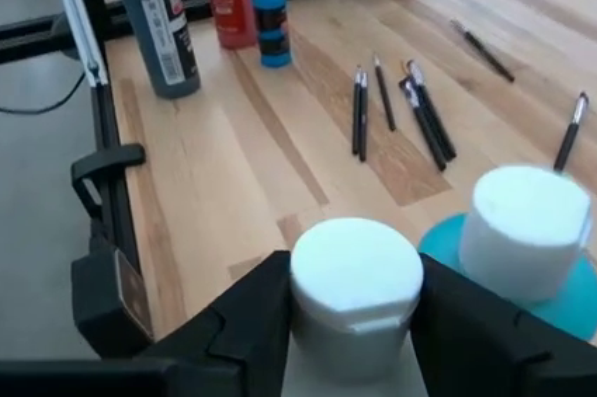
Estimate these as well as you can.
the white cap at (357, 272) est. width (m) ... 0.026
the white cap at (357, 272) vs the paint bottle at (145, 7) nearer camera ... white cap
